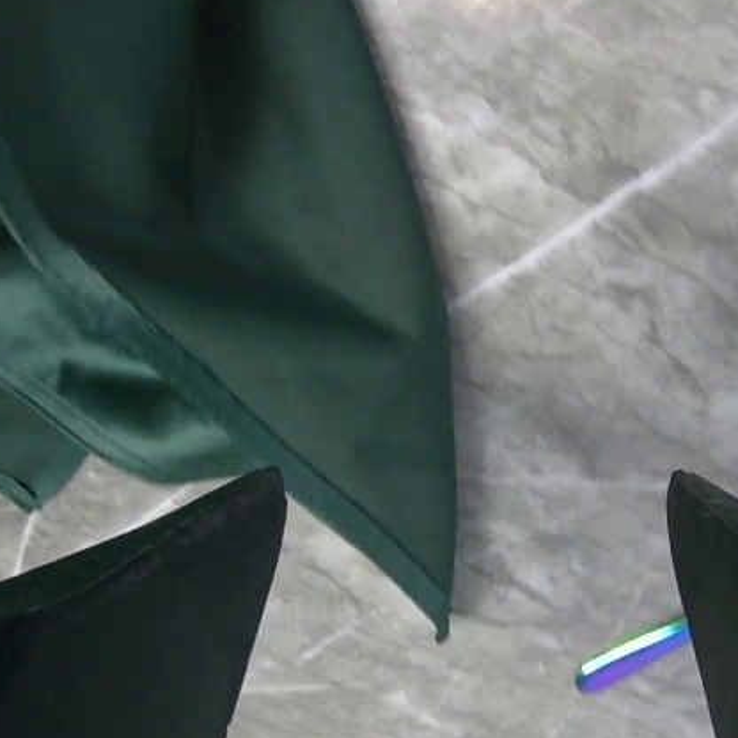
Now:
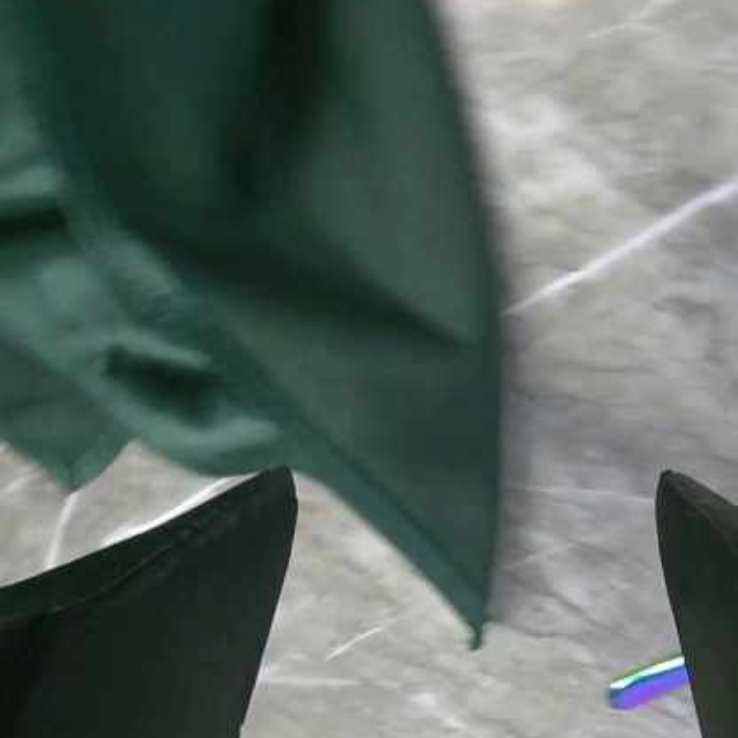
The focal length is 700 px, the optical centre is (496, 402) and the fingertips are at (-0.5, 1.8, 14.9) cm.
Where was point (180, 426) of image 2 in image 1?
[134, 438]
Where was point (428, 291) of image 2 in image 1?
[371, 287]
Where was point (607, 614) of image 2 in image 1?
[569, 599]
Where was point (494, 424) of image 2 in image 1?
[447, 418]
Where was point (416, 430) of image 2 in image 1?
[366, 423]
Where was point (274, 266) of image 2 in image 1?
[215, 268]
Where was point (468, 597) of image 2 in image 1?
[433, 592]
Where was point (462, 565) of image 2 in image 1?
[423, 559]
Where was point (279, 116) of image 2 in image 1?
[214, 129]
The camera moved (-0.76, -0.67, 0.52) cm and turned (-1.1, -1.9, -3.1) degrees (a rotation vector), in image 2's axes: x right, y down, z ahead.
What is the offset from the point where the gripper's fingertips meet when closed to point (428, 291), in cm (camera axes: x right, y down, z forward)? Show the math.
In image 1: (371, 287)
Lens distortion: small
Without the rotation = (371, 287) rotated by (1.1, 1.9, 3.1) degrees = (401, 268)
Disparity in x = 401 − 428 = -27 px
Pixels from centre = 401 − 496 = -95 px
Depth = (focal length × move right − pixels from centre × move ahead) ÷ disparity = (700 × (-0.76) − (-95) × 0.52) ÷ (-27) = (-532 − (-49.4)) ÷ (-27) = -482.6 ÷ (-27) = 17.9 cm
Right of the camera = (x − centre x) × depth ÷ focal length = (428 − 496) × 17.9 ÷ 700 = -1.7 cm
Down from the camera = (y − centre y) × depth ÷ focal length = (291 − 402) × 17.9 ÷ 700 = -2.8 cm
Offset = (right, down, depth) − fingertips = (-1.7, -2.8, 17.9) − (-0.5, 1.8, 14.9) = (-1.2, -4.6, 3.0) cm
Between the fingers? no
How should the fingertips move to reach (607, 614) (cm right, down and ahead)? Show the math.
In image 1: (569, 599)
Lens distortion: small
Without the rotation = (569, 599) rotated by (1.1, 1.9, 3.1) degrees = (582, 590)
Disparity in x = 582 − 607 = -25 px
Pixels from centre = 582 − 496 = 86 px
Depth = (focal length × move right − pixels from centre × move ahead) ÷ disparity = (700 × (-0.76) − 86 × 0.52) ÷ (-25) = (-532 − 44.72) ÷ (-25) = -576.72 ÷ (-25) = 23.1 cm
Right of the camera = (x − centre x) × depth ÷ focal length = (607 − 496) × 23.1 ÷ 700 = 3.7 cm
Down from the camera = (y − centre y) × depth ÷ focal length = (614 − 402) × 23.1 ÷ 700 = 7.0 cm
Offset = (right, down, depth) − fingertips = (3.7, 7.0, 23.1) − (-0.5, 1.8, 14.9) = (4.2, 5.2, 8.2) cm
Between the fingers? no
